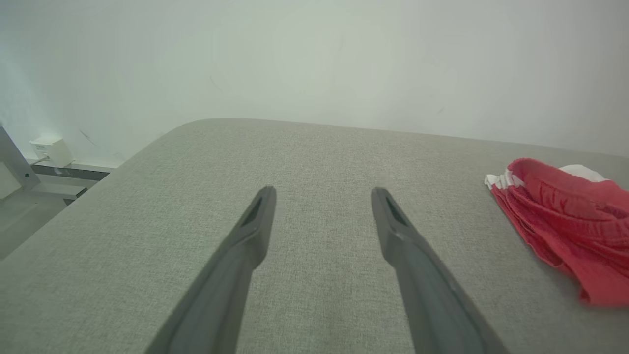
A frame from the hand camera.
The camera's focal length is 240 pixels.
Please tell me whether the spot at pixel (50, 276) or the spot at pixel (131, 339) is farther from the camera.
(A) the spot at pixel (50, 276) (B) the spot at pixel (131, 339)
Answer:
(A) the spot at pixel (50, 276)
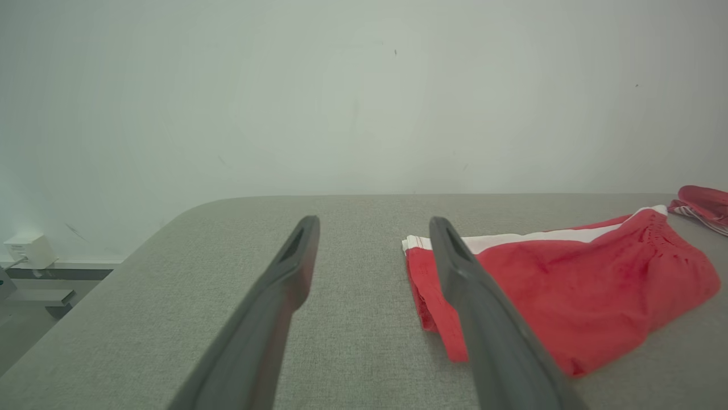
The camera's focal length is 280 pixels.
Please tell me whether the spot at pixel (382, 137) or the spot at pixel (70, 316) is farther from the camera.
(A) the spot at pixel (70, 316) (B) the spot at pixel (382, 137)
Answer:
(B) the spot at pixel (382, 137)
